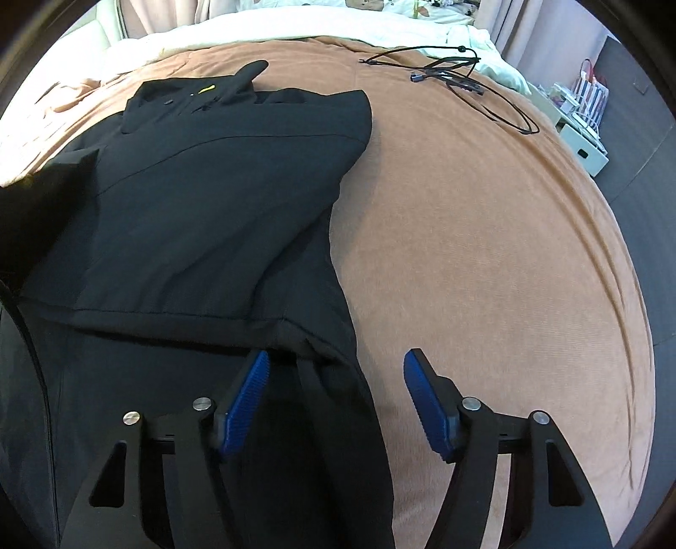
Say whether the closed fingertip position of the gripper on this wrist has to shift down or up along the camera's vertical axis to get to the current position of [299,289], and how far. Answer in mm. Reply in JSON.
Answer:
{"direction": "up", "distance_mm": 32}

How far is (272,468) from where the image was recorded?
0.326ft

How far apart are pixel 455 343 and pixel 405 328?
3.4 cm

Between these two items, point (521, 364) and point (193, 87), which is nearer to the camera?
point (521, 364)

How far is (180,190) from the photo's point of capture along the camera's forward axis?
0.154 metres

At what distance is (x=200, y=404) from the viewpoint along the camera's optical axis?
0.072 metres

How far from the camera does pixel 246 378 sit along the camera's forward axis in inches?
3.47

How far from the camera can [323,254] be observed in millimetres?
151

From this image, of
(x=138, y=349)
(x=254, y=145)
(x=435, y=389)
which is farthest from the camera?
(x=254, y=145)

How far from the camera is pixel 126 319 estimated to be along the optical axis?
11.2cm

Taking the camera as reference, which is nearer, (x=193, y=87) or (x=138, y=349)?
(x=138, y=349)

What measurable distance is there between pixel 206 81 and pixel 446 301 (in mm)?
422

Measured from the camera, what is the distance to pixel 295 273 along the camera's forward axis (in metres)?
0.138

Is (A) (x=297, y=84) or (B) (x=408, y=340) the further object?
(A) (x=297, y=84)

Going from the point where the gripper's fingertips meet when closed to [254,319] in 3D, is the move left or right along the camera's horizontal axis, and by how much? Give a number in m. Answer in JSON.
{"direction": "left", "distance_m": 0.040}

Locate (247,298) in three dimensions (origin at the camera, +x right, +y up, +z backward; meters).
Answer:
(-0.043, -0.009, -0.124)

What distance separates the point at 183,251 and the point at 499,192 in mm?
262

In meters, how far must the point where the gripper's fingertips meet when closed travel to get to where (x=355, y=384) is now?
0.019

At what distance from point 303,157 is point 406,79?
0.268 meters

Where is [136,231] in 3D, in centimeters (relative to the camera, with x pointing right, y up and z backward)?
(-13.1, 3.2, -13.6)

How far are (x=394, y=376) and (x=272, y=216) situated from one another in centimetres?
11.4

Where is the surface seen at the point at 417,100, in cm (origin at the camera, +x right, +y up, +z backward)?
(10.0, 22.1, -26.3)

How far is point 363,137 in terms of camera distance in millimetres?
200

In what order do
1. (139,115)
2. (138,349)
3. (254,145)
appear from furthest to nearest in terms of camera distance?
(139,115) > (254,145) > (138,349)

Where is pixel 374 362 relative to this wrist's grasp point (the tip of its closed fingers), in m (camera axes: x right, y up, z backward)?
(0.020, -0.010, -0.012)

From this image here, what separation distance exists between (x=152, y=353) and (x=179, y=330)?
0.023 meters

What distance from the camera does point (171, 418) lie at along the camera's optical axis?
6.4 centimetres
